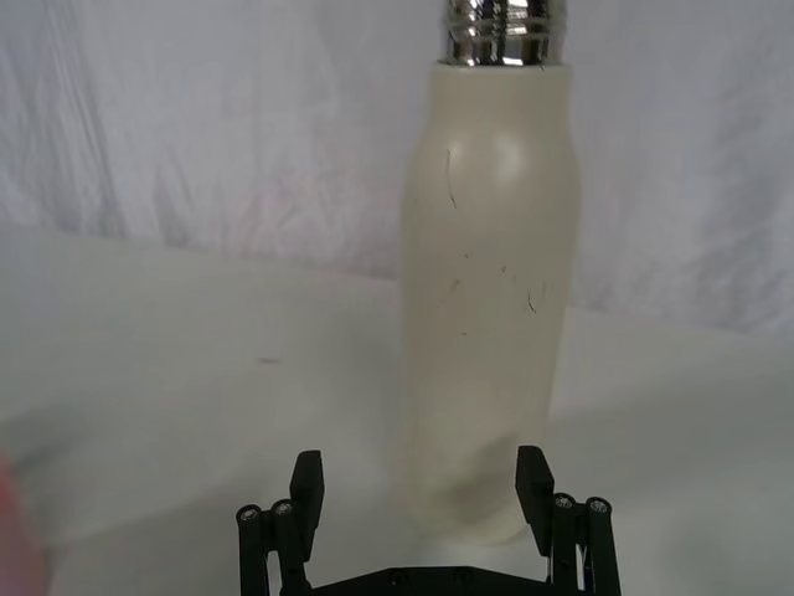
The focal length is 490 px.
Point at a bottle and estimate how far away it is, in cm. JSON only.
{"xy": [491, 186], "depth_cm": 15.3}
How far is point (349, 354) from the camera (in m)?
0.38
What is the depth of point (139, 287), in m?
0.49
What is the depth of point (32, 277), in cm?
51.2
